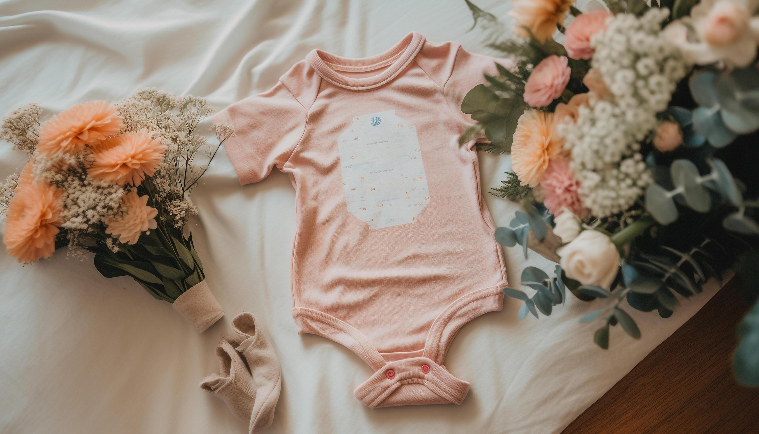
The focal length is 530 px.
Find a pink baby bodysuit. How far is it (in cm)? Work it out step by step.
Pixel: (380, 208)
Edges: (347, 59), (426, 403)
Size in the image = √((426 - 347)² + (403 - 59)²) = 353 px
True size ≈ 39.5 cm
Distance = focal length · true size / size in the image = 530 · 39.5 / 353 = 59.3 cm
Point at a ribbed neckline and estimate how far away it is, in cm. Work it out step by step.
Pixel: (366, 64)
Edges: (318, 73), (418, 52)
Size in the image = √((418 - 318)² + (73 - 52)²) = 102 px
True size ≈ 12.0 cm
Distance = focal length · true size / size in the image = 530 · 12.0 / 102 = 62.4 cm
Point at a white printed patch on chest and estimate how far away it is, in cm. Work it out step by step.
Pixel: (383, 169)
Edges: (371, 113), (394, 224)
Size in the image = √((394 - 371)² + (224 - 113)²) = 113 px
True size ≈ 12.9 cm
Distance = focal length · true size / size in the image = 530 · 12.9 / 113 = 60.5 cm
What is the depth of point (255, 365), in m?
0.562
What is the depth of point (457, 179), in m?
0.599
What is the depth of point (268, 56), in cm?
67.2
